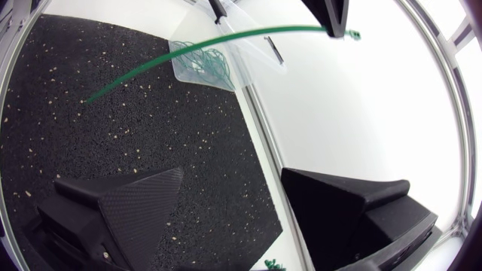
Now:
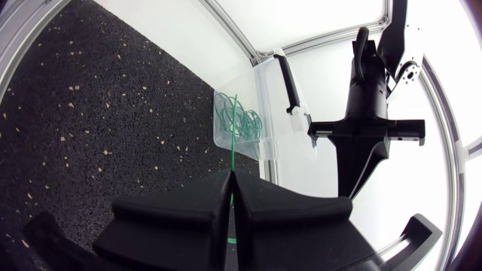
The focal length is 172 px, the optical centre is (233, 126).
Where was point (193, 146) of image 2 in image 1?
[156, 84]
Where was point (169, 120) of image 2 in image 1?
[129, 68]
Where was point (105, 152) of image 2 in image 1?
[81, 101]
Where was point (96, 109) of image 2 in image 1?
[70, 76]
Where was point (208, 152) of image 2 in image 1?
[172, 87]
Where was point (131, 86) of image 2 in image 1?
[93, 55]
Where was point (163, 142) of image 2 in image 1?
[126, 85]
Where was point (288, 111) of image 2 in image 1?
[217, 22]
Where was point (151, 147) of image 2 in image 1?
[116, 90]
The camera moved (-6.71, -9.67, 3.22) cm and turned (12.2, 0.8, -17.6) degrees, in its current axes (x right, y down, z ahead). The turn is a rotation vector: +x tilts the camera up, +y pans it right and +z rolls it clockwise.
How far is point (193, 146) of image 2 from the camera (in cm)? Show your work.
In image 1: (156, 84)
Lens distortion: too large to triangulate
Depth by eye ~ 29.3 cm
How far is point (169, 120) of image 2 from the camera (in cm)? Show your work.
In image 1: (129, 68)
Lens distortion: too large to triangulate
Depth by eye ~ 25.8 cm
